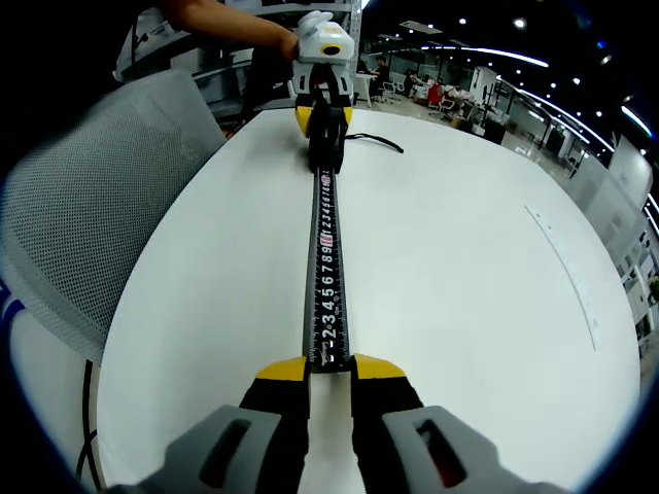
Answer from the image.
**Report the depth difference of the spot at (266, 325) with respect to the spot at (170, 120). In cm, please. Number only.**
-8.0

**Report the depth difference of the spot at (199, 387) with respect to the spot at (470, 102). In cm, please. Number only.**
-298.9

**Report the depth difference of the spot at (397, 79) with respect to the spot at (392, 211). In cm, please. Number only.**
363.8

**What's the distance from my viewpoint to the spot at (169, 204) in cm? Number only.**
24.7

